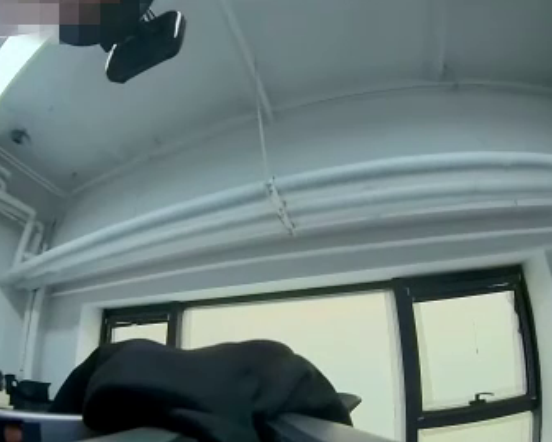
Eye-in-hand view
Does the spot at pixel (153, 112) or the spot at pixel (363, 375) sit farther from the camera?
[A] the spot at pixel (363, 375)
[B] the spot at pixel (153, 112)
B
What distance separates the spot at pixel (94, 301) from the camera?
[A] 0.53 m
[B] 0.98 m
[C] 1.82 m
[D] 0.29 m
C
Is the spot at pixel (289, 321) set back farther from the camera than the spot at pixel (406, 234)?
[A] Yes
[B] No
A
